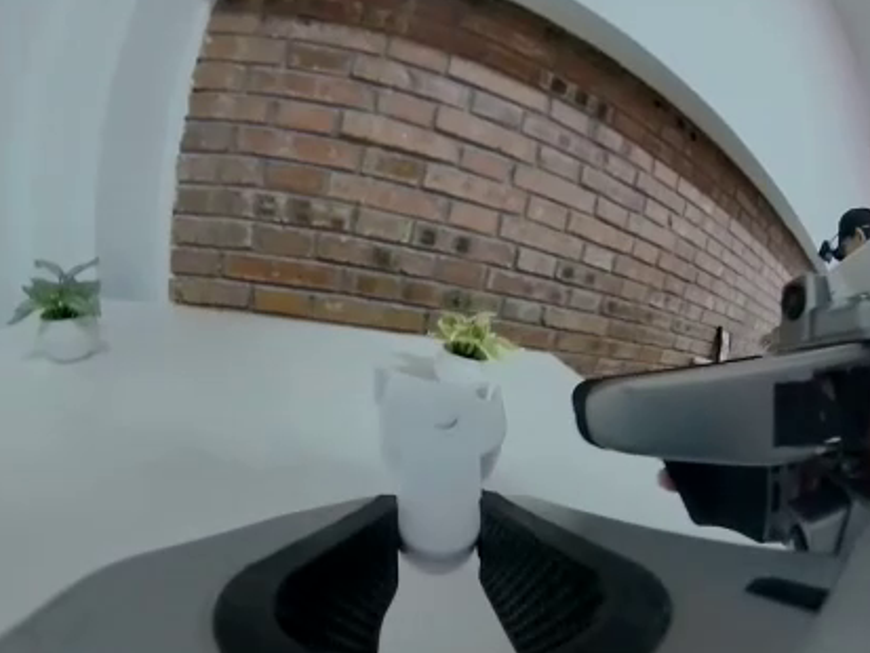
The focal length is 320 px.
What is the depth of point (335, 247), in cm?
58.8
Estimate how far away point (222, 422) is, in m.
0.210
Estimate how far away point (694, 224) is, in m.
0.810
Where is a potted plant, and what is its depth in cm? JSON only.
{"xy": [472, 344], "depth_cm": 31.5}
